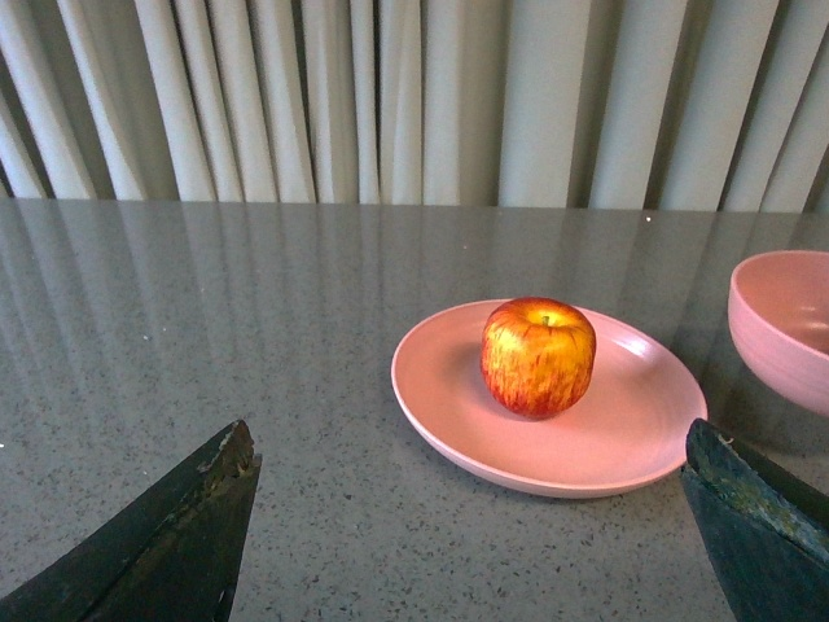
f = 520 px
The displacement from the fingertips to the plate at [610, 433] in the end-effector frame is 11.2 cm right, 15.1 cm down and 16.2 cm forward.
To line the gripper up with the apple at [538, 357], it needs to move 6.2 cm right.
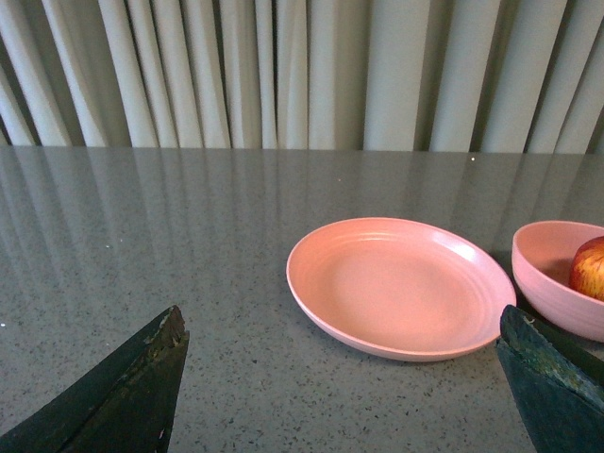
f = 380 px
To line the gripper up with the plate at [400, 289], it needs to move 8.3 cm right.
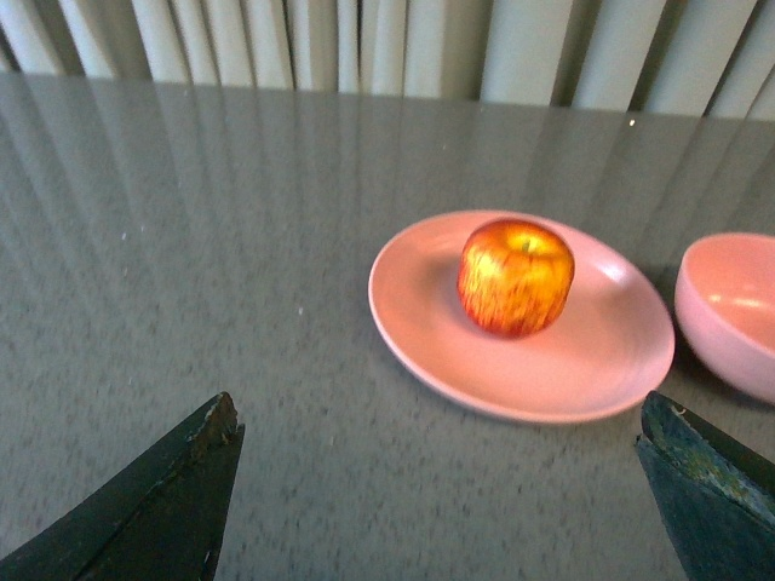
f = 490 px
To line the gripper up with the apple at [515, 275], it needs to move 6.4 cm right.
